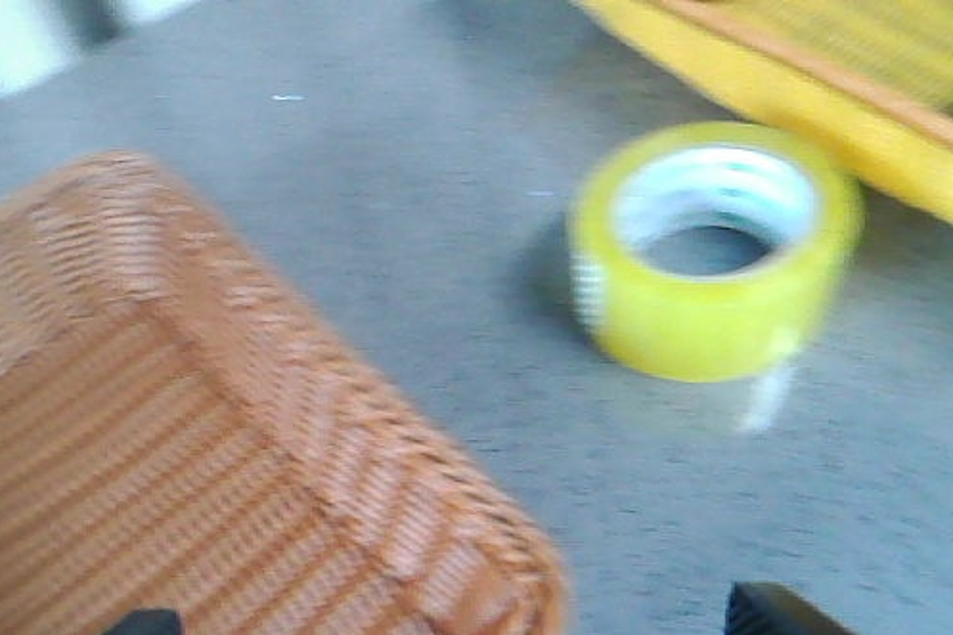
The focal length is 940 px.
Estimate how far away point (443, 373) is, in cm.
42.6
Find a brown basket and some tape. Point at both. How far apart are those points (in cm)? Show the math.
Brown basket: pixel (117, 421), depth ≈ 42.3 cm
Tape: pixel (751, 180), depth ≈ 41.9 cm
Gap across the image ≈ 30.3 cm
Depth gap = 42.3 − 41.9 = 0.4 cm
Straight-line distance = √(gap across the image² + depth gap²) = √(30.3² + 0.4²) = 30.3 cm
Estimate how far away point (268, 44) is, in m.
0.600
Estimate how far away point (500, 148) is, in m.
0.509
